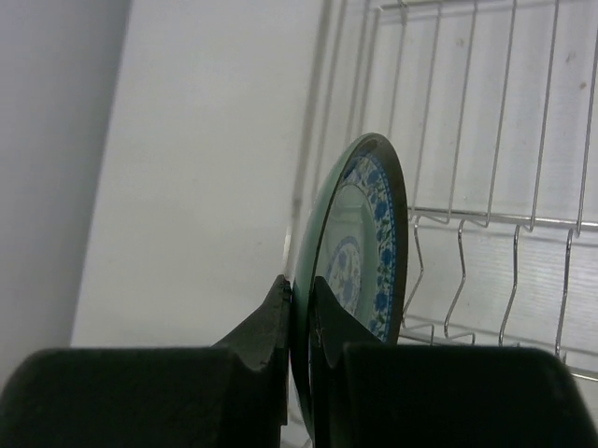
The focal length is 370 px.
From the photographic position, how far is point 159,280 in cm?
45.4

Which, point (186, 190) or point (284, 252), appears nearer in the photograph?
point (284, 252)

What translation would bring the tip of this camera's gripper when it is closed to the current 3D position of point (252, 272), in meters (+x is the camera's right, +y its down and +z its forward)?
(-0.053, 0.026, 0.252)

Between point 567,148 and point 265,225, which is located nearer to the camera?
point 567,148

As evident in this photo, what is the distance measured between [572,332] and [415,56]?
0.28m

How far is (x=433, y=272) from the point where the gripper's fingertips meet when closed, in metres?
0.21

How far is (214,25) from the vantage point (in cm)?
46.9

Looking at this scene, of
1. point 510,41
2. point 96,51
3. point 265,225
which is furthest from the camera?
point 96,51

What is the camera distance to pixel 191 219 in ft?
1.46

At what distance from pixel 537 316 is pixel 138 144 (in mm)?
497

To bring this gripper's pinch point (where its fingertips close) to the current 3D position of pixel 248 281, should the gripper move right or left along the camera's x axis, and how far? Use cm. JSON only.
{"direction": "left", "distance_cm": 5.8}

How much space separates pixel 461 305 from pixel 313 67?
0.933 ft

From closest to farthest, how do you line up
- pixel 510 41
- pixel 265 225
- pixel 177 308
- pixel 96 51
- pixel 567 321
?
pixel 567 321
pixel 510 41
pixel 265 225
pixel 177 308
pixel 96 51

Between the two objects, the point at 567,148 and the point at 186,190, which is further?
the point at 186,190

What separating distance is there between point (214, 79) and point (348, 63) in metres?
0.17

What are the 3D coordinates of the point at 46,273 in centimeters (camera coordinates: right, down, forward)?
(-40.1, 7.3, 56.6)

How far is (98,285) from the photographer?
1.634ft

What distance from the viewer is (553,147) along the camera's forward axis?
29.6cm

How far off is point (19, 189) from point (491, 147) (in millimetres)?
608

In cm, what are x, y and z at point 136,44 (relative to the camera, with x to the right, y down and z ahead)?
(-24.1, -26.4, 52.7)

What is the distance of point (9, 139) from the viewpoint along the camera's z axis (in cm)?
50.4

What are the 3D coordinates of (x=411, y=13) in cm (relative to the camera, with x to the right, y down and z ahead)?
(10.7, -21.1, 36.0)

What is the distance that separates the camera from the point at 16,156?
51.3 cm

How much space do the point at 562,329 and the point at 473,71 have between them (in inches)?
9.02

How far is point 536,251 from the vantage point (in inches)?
11.49

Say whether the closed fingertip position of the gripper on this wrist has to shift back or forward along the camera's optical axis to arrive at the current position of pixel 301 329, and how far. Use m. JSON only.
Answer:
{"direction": "back", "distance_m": 0.038}

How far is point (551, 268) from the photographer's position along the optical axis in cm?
28.6
